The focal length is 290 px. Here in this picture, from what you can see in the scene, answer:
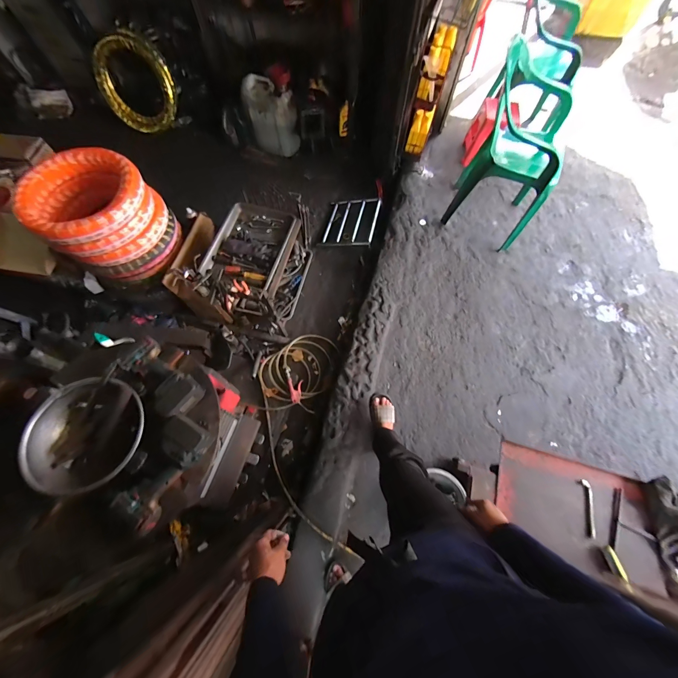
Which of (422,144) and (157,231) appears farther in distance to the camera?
(422,144)

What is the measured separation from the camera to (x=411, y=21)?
1.33 meters

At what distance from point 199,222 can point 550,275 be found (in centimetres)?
203.3

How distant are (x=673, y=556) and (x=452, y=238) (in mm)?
1586

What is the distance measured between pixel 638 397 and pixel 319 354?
163.9 centimetres

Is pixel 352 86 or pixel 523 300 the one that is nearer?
pixel 523 300

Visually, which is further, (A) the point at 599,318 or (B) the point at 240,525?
(A) the point at 599,318

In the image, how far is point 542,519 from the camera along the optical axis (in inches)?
33.62

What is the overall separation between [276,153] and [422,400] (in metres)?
2.09

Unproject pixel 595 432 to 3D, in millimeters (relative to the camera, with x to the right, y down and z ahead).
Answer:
(1223, 446, 1377)

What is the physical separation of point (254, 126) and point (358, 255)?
122.8 centimetres

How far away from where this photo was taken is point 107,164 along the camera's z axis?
125.8cm

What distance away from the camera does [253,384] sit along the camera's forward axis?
61.00 inches

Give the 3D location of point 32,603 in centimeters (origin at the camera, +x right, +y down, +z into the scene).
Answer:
(-80.1, 69.1, 75.4)

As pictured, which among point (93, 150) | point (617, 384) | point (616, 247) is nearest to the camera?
point (93, 150)

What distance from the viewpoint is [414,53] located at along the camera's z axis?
1.42 metres

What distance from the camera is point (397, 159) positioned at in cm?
189.2

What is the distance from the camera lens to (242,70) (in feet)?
6.45

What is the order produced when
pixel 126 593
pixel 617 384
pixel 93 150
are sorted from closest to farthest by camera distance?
pixel 126 593 < pixel 93 150 < pixel 617 384

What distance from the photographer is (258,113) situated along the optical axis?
198.9cm

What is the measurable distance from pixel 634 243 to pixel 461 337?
134.7cm

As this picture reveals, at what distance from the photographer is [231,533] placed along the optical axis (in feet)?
4.27

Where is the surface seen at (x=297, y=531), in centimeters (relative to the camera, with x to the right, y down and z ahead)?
(-16.9, 78.9, 118.6)
